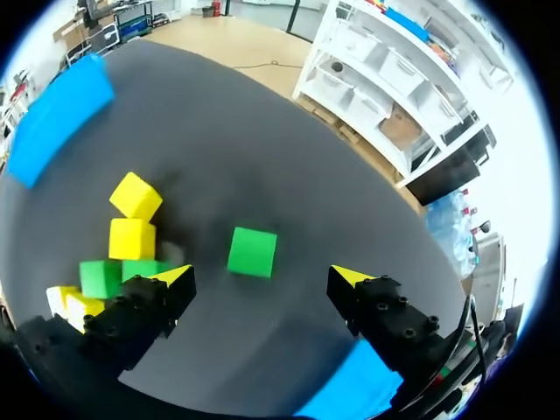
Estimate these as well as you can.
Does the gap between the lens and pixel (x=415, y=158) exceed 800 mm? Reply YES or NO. YES.
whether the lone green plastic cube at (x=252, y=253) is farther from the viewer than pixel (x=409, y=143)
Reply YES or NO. NO.
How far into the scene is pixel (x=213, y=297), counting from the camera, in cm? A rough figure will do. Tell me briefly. The depth of pixel (x=213, y=297) is 13 cm.
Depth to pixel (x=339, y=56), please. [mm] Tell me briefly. The camera sees pixel (x=339, y=56) at a depth of 797 mm.
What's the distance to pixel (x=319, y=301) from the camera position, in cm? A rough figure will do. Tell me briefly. The camera sees pixel (x=319, y=301) at a depth of 14 cm.
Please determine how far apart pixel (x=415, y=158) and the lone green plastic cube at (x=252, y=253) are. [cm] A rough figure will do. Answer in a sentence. The direct distance between pixel (x=415, y=158) and the lone green plastic cube at (x=252, y=253) works out to 160 cm.
